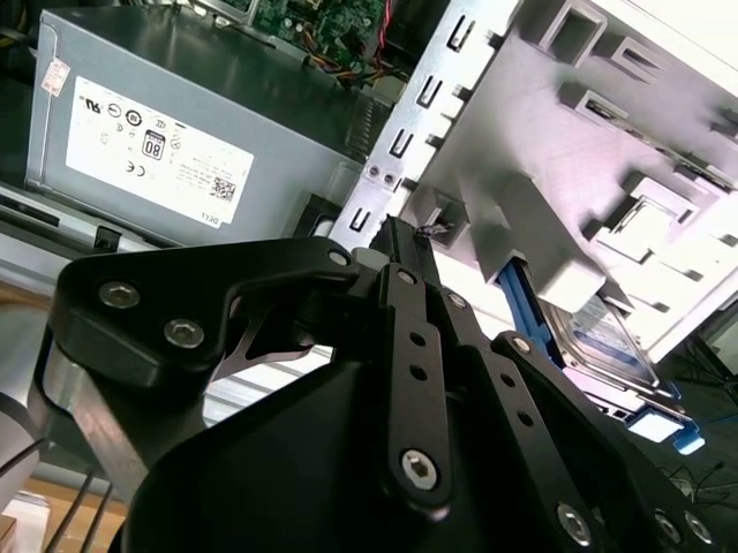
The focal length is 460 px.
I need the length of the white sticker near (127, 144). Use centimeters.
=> 7.6 centimeters
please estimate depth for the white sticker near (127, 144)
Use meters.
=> 0.199 meters
